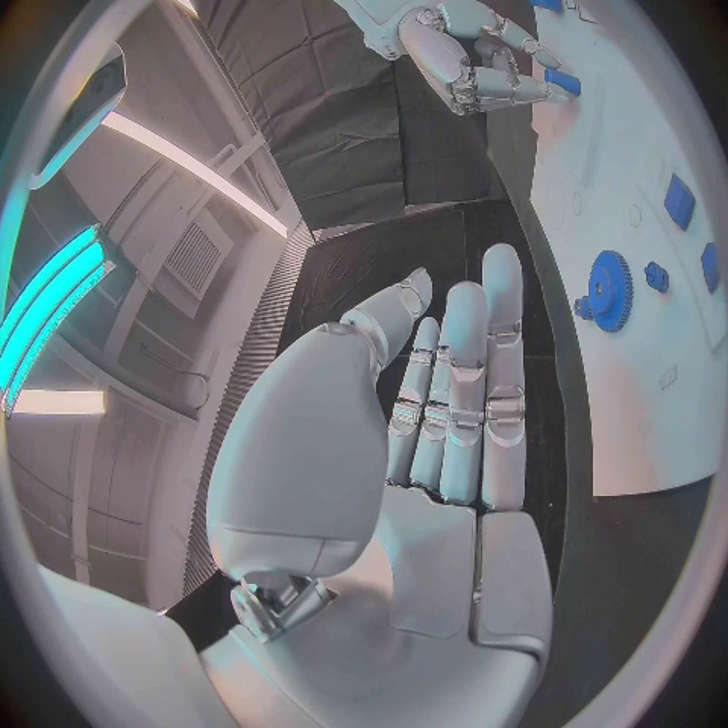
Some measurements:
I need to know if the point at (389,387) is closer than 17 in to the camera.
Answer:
no
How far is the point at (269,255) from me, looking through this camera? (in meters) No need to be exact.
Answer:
1.73 m
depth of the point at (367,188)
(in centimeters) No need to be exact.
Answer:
105 cm
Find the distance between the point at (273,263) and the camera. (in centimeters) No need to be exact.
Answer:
165 cm
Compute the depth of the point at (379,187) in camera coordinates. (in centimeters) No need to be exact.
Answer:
103 cm
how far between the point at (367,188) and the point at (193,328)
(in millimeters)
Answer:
1694 mm
